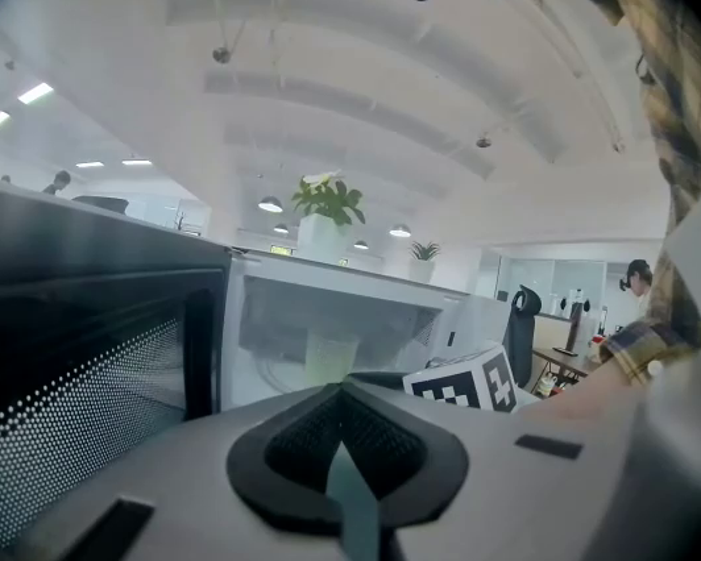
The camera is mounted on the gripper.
Operator: Is the surface at (165, 207) further away from the camera than the surface at (253, 123)? Write 1 for yes and 0 for no.
Robot: 1
Operator: Compute the depth of the surface at (196, 132) in camera coordinates. In cm, please. Roughly is fine. Leave out the unit.
Robot: 257
Operator: Need the farther of the surface at (473, 182) and the surface at (212, 285) from the camera.
Robot: surface at (473, 182)
